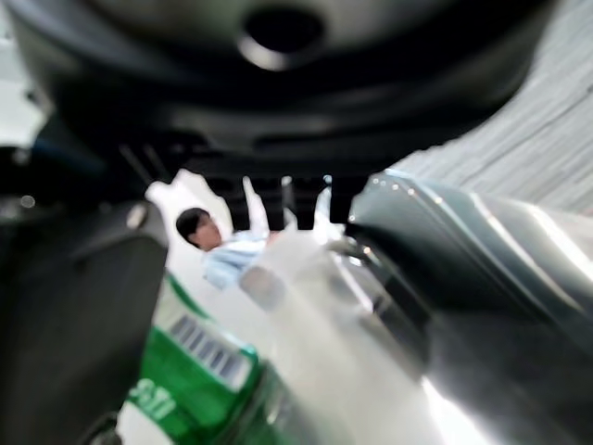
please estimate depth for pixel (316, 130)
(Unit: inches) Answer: 2.3 in
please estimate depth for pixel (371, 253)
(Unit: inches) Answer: 6.0 in
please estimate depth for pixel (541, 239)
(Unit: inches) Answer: 4.0 in
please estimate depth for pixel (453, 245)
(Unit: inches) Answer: 4.6 in
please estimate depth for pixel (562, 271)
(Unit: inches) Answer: 3.6 in
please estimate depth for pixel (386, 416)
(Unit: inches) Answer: 5.3 in
